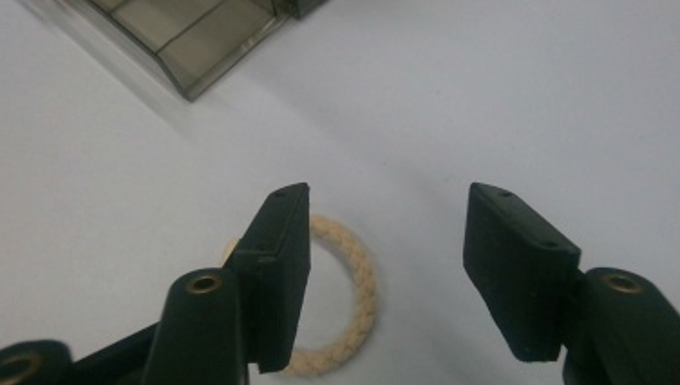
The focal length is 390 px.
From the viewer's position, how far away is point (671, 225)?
0.16m

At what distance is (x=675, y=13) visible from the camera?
0.670ft

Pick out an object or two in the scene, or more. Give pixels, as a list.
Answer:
- ring (348, 284)

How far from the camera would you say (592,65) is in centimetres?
19.1

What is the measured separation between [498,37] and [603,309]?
0.18m

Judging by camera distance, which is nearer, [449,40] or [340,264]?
[340,264]

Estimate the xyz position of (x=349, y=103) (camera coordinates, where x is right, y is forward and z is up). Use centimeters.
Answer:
(0.5, 18.5, 4.2)

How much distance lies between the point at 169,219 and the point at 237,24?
10.6 centimetres

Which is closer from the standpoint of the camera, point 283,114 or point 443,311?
point 443,311

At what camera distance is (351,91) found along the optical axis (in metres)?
0.19

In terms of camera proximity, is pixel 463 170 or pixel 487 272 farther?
pixel 463 170

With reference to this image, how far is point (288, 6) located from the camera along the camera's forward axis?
0.658 feet

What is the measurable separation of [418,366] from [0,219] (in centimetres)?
17.8

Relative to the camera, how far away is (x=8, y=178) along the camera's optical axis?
0.17 metres

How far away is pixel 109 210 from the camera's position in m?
0.17

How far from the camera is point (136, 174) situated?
6.79 inches

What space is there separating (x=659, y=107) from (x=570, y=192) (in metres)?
0.07

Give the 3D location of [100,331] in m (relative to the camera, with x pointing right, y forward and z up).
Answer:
(-0.088, 0.146, -0.051)
